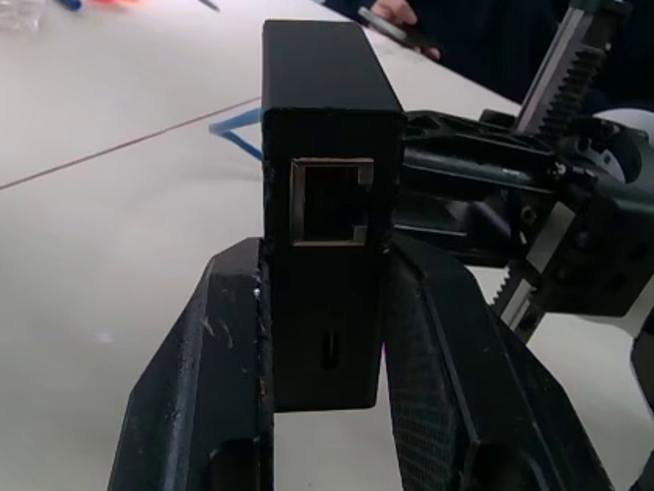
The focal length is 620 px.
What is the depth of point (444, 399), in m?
0.063
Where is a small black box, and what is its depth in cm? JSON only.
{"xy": [332, 122], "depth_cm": 8.5}
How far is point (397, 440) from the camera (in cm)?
8.0
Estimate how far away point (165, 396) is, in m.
0.064
